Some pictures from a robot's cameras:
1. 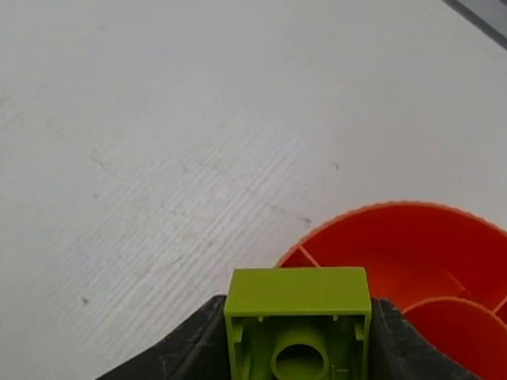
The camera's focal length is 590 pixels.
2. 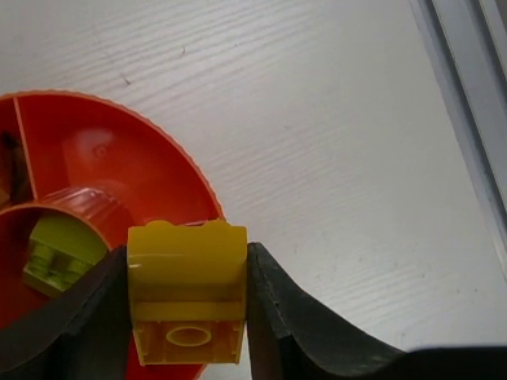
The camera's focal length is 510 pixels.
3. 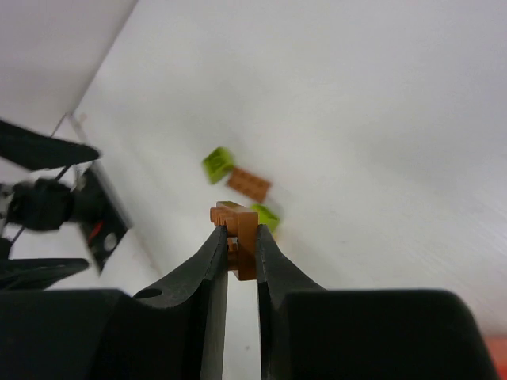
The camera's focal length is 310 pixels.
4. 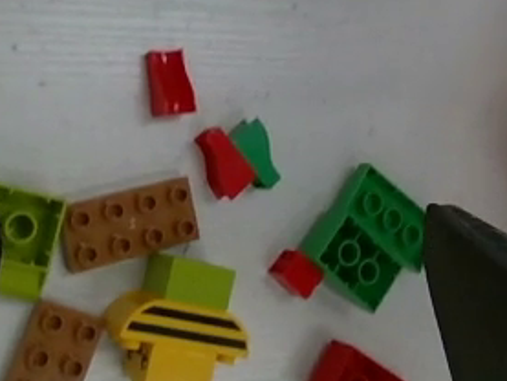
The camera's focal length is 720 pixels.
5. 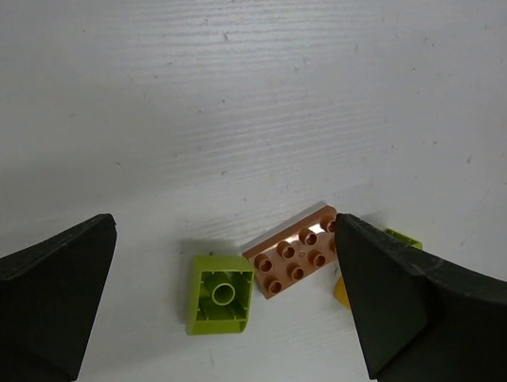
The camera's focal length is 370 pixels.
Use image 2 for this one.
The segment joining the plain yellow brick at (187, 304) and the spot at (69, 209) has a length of 0.066 metres.
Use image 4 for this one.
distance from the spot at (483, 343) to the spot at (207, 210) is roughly 0.249 metres
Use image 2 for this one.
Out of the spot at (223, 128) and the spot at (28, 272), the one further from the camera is the spot at (223, 128).
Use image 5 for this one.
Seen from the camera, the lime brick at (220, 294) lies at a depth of 0.210 metres.
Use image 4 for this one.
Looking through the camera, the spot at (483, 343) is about 0.119 metres away.
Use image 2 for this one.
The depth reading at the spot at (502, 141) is 0.353 metres.
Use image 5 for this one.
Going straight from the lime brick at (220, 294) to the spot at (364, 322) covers 0.106 metres.
